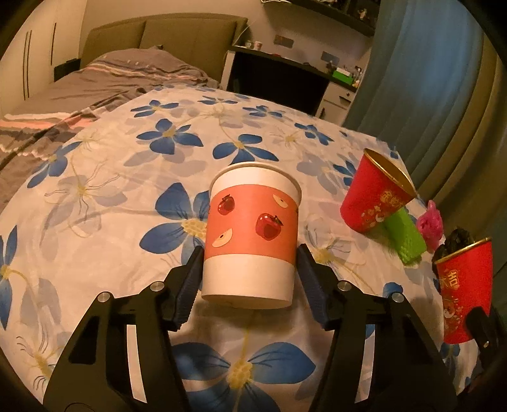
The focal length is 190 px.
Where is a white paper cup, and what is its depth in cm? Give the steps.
Pixel: (256, 199)
Opposite edges: (206, 231), (296, 239)
Size in pixels = sqrt((296 - 206)**2 + (239 - 231)**2) = 90 px
Physical size ~ 5.3 cm
Depth = focal length * physical size / size in pixels = 190 * 5.3 / 90 = 11.2 cm
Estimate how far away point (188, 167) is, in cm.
21.5
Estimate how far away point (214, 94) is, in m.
0.457
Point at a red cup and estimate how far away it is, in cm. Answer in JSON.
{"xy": [381, 189], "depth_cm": 16.8}
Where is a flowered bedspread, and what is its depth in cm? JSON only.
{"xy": [222, 348], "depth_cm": 9.7}
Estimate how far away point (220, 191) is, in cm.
12.0
